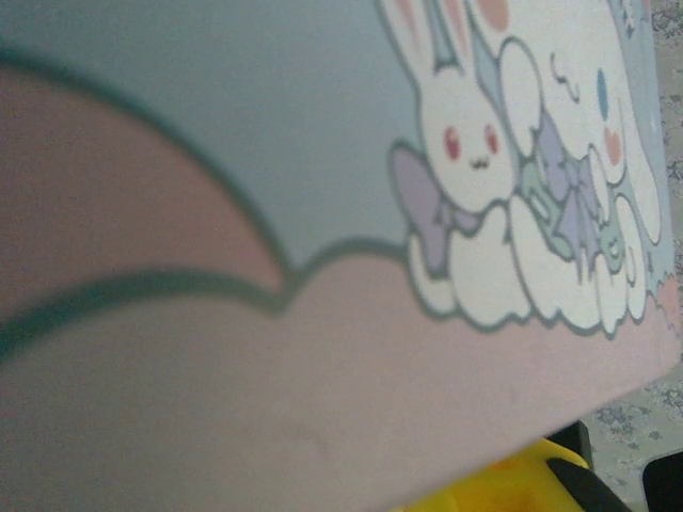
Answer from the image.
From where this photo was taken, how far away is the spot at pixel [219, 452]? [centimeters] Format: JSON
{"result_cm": 3.9}
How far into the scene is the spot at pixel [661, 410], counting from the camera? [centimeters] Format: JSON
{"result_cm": 55.5}
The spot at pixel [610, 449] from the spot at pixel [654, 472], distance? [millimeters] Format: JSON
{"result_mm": 587}
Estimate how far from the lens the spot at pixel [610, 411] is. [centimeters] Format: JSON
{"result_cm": 58.6}
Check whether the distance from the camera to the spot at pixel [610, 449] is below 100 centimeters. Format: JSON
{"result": true}
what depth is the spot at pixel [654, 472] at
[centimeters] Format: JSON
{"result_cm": 12.7}
